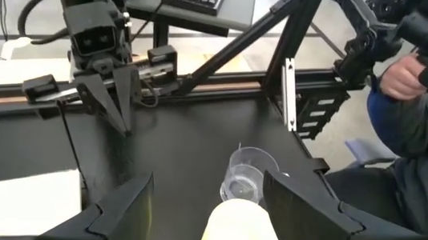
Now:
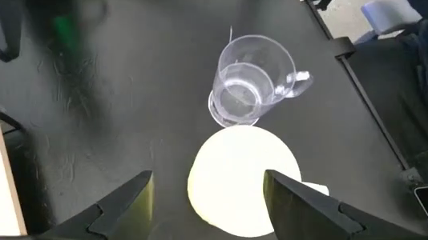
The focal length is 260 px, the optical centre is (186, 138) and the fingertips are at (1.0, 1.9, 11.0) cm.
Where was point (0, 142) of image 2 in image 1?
[80, 192]
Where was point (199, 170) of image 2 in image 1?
[211, 226]
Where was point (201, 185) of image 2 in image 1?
out of view
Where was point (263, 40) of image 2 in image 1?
[259, 151]
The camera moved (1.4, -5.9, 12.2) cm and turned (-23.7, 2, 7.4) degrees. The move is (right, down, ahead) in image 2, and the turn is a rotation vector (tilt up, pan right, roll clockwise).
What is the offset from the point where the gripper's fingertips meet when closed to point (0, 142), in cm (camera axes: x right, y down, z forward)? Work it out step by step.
In image 1: (80, 192)
Lens distortion: small
Without the rotation = (80, 192) rotated by (23.7, -2, -7.4) degrees = (71, 97)
Shift in x = 71 - 0 = 71 px
Pixels from centre = 71 - 186 = -115 px
Depth = (focal length * move right - pixels from centre * move ahead) / shift = (260 * 1.4 - (-115) * 12.2) / 71 = (364 - (-1403)) / 71 = 1767 / 71 = 24.9 cm
Right of the camera ~ -18.1 cm
Down from the camera ~ 0.4 cm
From the fingertips = (right, down, depth) - fingertips = (-18.1, 0.4, 24.9) - (1.0, 1.9, 11.0) = (-19.1, -1.5, 13.9) cm
Between the fingers? no
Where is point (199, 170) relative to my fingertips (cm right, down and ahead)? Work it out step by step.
In image 1: (211, 226)
Lens distortion: small
Without the rotation = (211, 226) rotated by (23.7, -2, -7.4) degrees = (205, 112)
Shift in y = 112 - 170 = -58 px
Pixels from centre = 112 - 138 = -26 px
Depth = (focal length * move down - pixels from centre * move ahead) / shift = (260 * (-5.9) - (-26) * 12.2) / (-58) = (-1534 - (-317.2)) / (-58) = -1216.8 / (-58) = 21.0 cm
Right of the camera = (x - centre x) * depth / focal length = (199 - 186) * 21.0 / 260 = 1.1 cm
Down from the camera = (y - centre y) * depth / focal length = (170 - 138) * 21.0 / 260 = 2.6 cm
From the fingertips = (right, down, depth) - fingertips = (1.1, 2.6, 21.0) - (1.0, 1.9, 11.0) = (0.1, 0.7, 10.0) cm
Between the fingers? no
